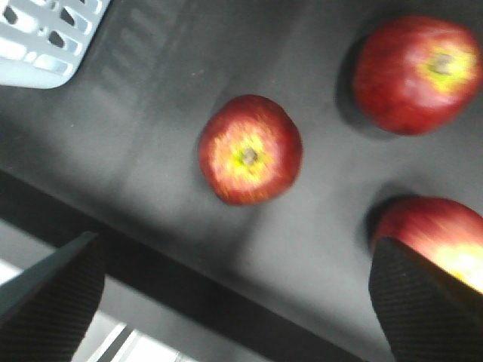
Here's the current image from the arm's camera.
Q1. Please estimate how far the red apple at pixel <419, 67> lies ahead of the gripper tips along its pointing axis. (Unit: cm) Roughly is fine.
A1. Roughly 13 cm ahead of the tips.

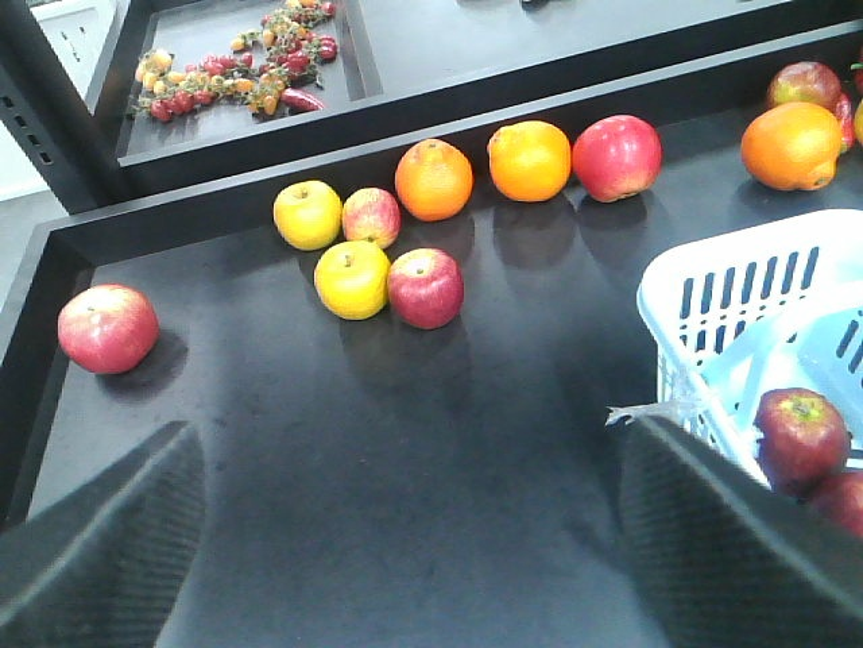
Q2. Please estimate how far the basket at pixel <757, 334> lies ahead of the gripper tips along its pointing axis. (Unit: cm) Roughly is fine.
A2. Roughly 23 cm ahead of the tips.

